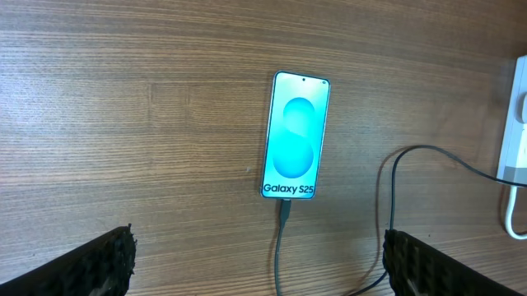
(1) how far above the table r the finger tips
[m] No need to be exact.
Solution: I'd estimate 0.21 metres.
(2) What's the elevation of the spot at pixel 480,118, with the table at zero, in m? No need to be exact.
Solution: It's 0.00 metres up.
